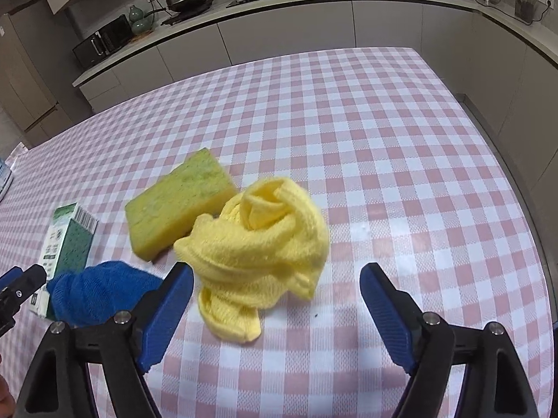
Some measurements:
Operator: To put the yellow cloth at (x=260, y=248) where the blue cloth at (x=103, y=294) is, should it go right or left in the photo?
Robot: left
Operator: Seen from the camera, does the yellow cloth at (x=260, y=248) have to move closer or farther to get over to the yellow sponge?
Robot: farther
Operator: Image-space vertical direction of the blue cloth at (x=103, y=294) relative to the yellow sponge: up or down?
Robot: down
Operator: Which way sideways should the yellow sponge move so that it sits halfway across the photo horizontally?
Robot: right
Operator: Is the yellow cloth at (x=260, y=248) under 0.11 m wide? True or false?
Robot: True.
